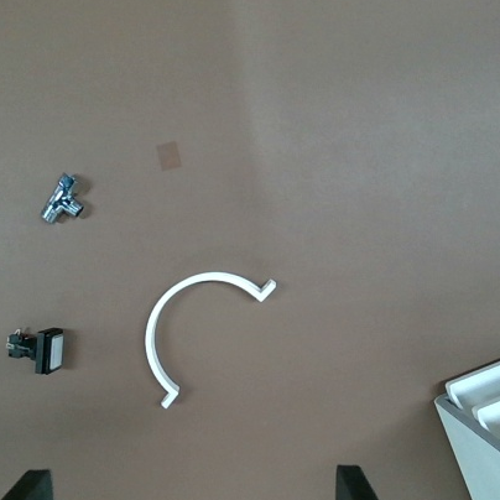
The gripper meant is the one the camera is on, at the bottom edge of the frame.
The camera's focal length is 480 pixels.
in-plane offset from the tool axis to the white curved strip: Right by 45 mm, up by 33 mm.
the white curved strip offset from the gripper tips along pointing direction: 401 mm.
